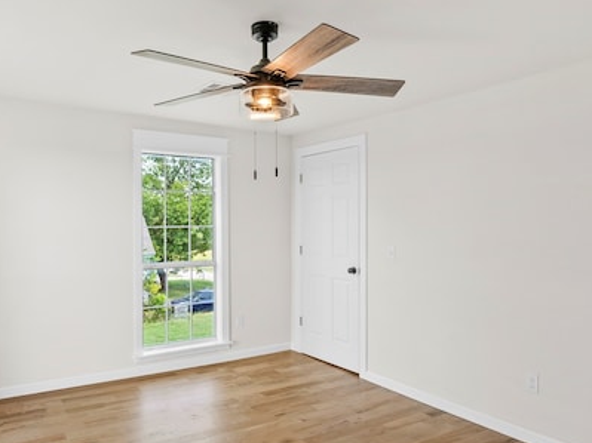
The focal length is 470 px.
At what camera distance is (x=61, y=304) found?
3.71m

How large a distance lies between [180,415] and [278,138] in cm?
297

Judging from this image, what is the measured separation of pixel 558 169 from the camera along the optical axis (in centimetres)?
307

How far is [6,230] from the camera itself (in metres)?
3.48

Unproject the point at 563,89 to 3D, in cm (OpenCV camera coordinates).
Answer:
(160, -79, 305)

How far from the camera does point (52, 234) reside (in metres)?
3.68

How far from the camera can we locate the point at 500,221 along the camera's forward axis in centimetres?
336

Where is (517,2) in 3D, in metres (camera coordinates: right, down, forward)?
(0.95, -0.96, 2.20)

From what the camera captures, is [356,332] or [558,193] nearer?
[558,193]

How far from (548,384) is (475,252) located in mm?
940

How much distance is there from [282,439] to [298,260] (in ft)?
7.59

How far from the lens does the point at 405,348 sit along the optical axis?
3.96 metres

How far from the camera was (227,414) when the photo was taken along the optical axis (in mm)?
3355

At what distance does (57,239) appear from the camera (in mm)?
3703

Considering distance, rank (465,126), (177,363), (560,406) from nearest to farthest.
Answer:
(560,406) → (465,126) → (177,363)

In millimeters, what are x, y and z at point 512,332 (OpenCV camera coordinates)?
(1416, 739, 3274)

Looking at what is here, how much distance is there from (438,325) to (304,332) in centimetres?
168

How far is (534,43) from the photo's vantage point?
267 cm

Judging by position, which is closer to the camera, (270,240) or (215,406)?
(215,406)

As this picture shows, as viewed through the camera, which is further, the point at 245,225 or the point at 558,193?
the point at 245,225

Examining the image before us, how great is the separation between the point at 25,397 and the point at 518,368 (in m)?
3.59

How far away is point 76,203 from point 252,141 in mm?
1886

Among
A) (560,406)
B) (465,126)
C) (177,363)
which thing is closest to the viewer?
(560,406)
